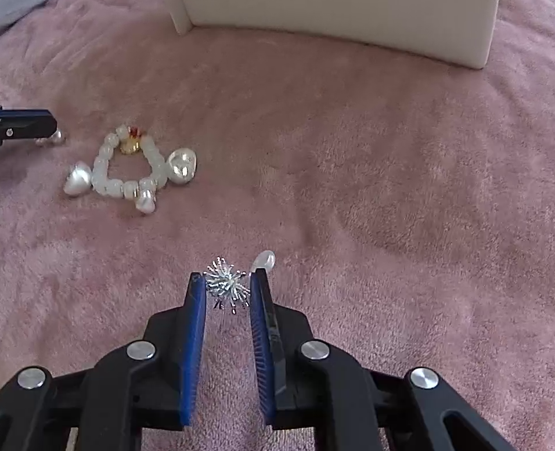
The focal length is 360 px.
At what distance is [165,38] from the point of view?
302 mm

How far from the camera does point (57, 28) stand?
1.320 ft

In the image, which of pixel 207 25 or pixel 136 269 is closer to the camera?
pixel 136 269

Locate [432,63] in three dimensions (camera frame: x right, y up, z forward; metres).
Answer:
(0.117, 0.114, 0.225)

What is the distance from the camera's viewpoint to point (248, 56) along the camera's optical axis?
257 mm

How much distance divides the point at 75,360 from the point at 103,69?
0.898 ft

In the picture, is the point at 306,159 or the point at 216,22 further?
the point at 216,22

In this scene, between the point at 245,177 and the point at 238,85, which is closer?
the point at 245,177

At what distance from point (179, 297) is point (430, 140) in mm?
159

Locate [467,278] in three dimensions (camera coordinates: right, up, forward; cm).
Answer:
(9.0, -2.6, 15.0)

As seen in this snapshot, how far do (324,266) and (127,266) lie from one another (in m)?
0.095

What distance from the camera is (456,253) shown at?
15.7cm

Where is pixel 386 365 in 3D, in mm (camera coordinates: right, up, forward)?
(46, -57, 134)

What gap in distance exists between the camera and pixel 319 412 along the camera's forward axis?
6.7 centimetres

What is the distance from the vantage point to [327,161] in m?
0.195

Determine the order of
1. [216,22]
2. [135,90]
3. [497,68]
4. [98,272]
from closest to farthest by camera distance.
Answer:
[98,272], [497,68], [135,90], [216,22]

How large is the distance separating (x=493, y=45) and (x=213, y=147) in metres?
0.243

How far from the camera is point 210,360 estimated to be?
0.139 metres

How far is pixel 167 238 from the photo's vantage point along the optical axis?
6.89 inches

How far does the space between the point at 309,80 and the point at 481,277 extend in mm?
166

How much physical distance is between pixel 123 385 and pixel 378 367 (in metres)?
0.105

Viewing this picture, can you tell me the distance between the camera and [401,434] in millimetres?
65

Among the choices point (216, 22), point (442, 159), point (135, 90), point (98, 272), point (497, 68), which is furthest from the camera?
point (216, 22)
